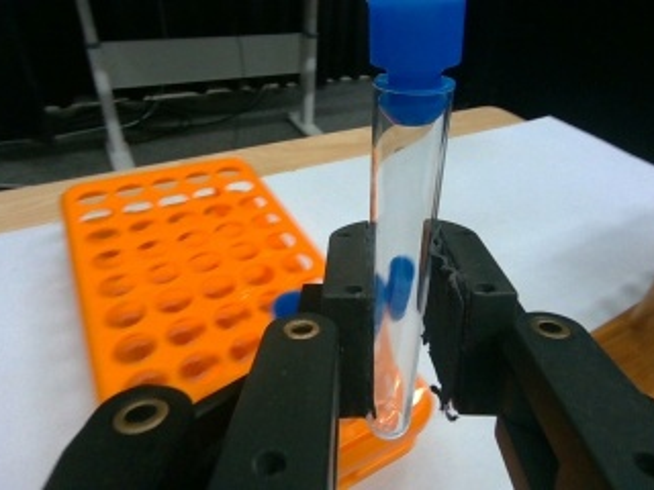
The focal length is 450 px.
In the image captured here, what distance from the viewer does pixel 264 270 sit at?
0.823 ft

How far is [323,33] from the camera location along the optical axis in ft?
7.212

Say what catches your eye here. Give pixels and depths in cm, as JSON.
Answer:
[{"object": "blue stopper", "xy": [415, 37], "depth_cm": 5.9}]

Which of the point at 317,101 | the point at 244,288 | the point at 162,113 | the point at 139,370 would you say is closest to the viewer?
the point at 139,370

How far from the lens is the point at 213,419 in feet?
0.228

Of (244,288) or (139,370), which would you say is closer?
(139,370)

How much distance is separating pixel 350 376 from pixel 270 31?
7.231ft

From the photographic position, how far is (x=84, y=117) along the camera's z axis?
6.248 ft

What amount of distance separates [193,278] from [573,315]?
255 millimetres

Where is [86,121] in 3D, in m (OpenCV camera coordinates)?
(-0.975, -0.505, 1.874)

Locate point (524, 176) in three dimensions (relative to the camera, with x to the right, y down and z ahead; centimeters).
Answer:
(21.0, -7.3, 45.8)

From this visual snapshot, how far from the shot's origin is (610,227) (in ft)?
1.289

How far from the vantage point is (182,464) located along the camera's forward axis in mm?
58

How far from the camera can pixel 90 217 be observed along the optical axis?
0.954 ft

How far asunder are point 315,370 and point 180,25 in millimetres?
2044

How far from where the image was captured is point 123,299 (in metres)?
0.226

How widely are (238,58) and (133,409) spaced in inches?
70.41

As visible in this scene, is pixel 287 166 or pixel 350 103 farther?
pixel 350 103
